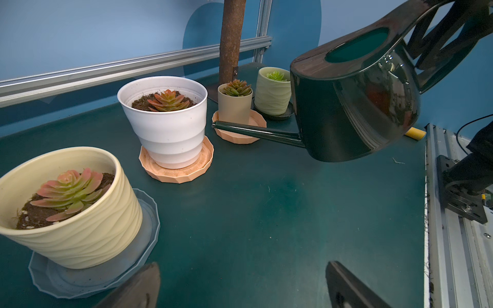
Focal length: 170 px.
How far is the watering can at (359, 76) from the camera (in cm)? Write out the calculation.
Real span ≈ 13.5 cm
Endpoints: (339, 37), (392, 142)
Apparent span = sqrt((392 - 339)^2 + (142 - 37)^2) = 118 px
Distance from the camera = focal length * real span / apparent span = 170 * 13.5 / 118 = 19.4 cm
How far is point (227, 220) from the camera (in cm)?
27.2
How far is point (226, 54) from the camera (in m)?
0.448
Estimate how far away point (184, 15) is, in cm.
47.9
